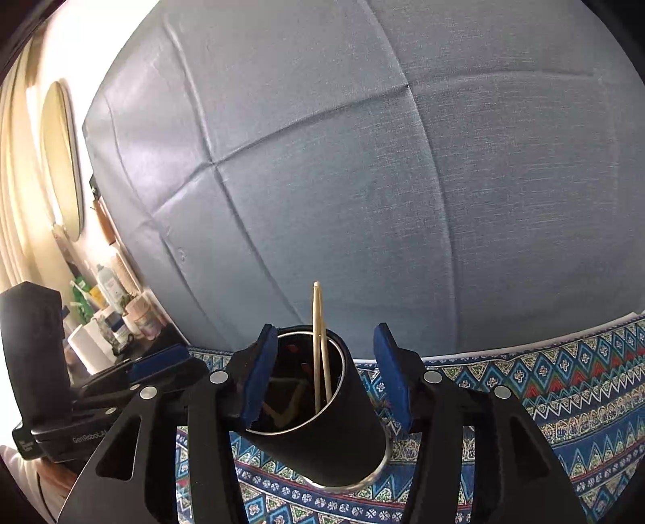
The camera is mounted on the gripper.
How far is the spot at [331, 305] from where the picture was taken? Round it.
12 in
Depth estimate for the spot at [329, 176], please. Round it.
8 in
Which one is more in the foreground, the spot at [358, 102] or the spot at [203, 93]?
the spot at [358, 102]
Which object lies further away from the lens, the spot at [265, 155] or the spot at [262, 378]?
the spot at [265, 155]
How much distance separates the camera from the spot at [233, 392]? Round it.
3 in
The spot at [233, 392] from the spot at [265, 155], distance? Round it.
8 in
